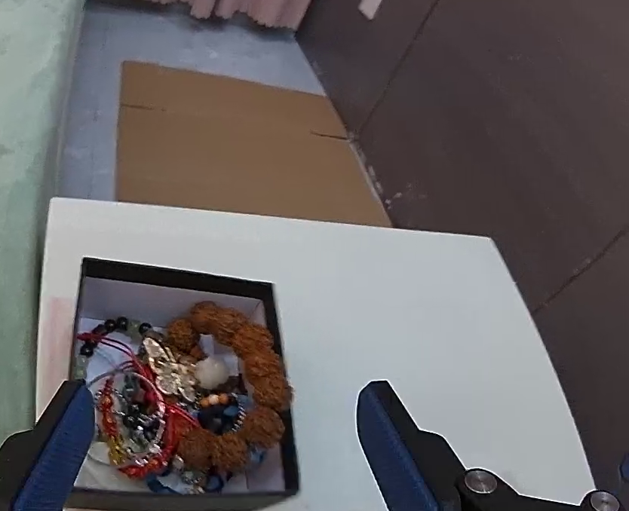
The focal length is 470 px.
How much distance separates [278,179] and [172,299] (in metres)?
0.907

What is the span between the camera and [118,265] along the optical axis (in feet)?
0.710

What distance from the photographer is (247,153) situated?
1142mm

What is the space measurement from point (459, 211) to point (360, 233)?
665 millimetres

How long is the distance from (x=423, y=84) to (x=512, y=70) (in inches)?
11.29

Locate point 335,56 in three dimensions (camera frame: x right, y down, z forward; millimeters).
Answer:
(93, -666, 1467)

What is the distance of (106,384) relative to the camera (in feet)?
0.722

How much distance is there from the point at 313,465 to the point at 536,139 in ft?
2.606

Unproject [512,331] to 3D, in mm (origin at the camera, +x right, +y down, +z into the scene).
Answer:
(195, 70, 419)

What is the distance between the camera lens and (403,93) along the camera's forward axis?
3.868ft

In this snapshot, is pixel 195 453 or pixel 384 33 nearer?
pixel 195 453

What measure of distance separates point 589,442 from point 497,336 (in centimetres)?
47.6

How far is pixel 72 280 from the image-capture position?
259mm

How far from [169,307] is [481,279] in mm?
318

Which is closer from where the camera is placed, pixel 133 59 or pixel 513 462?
pixel 513 462

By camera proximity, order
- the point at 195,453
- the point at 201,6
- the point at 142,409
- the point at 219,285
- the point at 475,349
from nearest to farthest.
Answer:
1. the point at 195,453
2. the point at 142,409
3. the point at 219,285
4. the point at 475,349
5. the point at 201,6

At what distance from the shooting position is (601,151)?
2.272ft

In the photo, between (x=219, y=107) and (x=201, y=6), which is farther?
(x=201, y=6)

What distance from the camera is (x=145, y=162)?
38.47 inches

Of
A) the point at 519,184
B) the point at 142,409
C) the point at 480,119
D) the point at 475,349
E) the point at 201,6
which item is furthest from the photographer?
the point at 201,6

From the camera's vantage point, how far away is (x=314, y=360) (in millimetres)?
306

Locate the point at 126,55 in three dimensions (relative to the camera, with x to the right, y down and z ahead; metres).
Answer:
(-0.542, -0.613, 1.223)

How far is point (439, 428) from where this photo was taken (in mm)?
316
